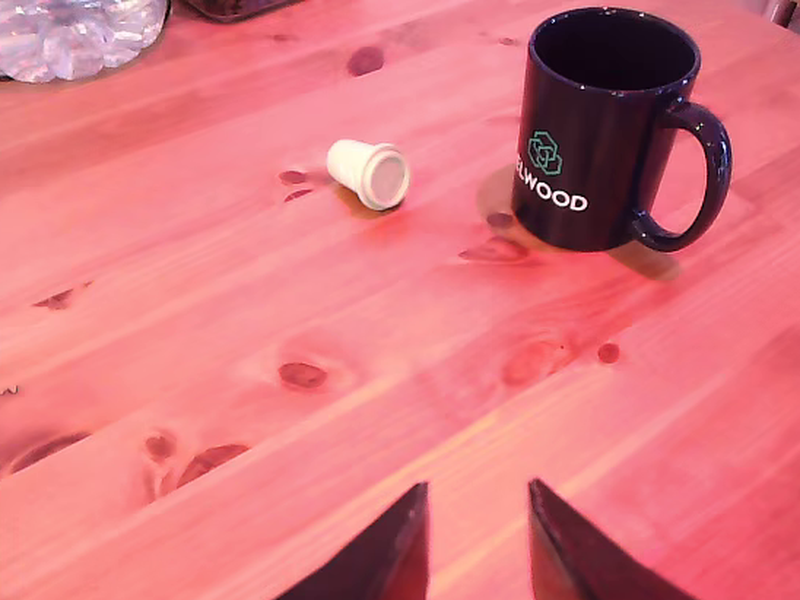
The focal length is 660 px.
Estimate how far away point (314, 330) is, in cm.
33.1
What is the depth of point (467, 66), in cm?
48.8
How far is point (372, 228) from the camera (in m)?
0.378
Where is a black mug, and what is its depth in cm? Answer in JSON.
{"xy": [612, 73], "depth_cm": 36.6}
